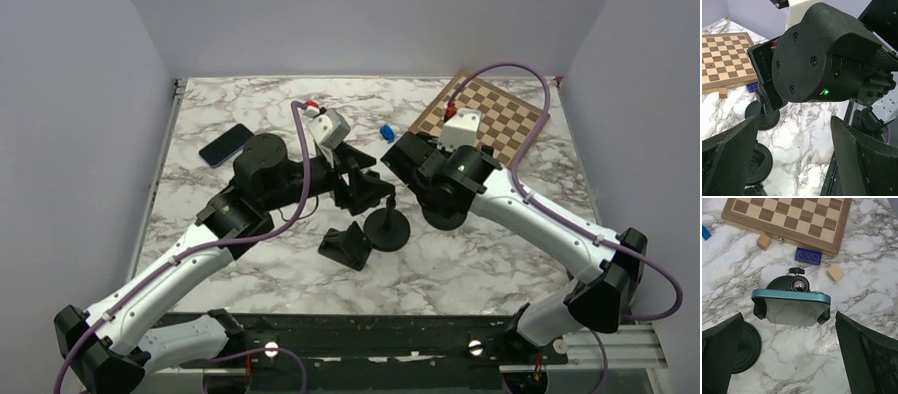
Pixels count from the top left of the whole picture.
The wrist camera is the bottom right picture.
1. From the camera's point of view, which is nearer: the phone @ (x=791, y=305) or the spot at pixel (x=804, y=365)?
Pretty sure it's the phone @ (x=791, y=305).
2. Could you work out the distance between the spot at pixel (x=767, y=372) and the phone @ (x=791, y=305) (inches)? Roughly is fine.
Estimated: 10 in.
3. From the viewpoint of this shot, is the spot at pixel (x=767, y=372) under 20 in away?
Yes
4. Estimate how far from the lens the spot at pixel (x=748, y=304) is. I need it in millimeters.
Somewhere near 364 mm.
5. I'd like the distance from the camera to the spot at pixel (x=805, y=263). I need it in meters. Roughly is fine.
That's 0.40 m.
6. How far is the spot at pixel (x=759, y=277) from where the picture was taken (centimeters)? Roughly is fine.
The spot at pixel (x=759, y=277) sits about 38 cm away.
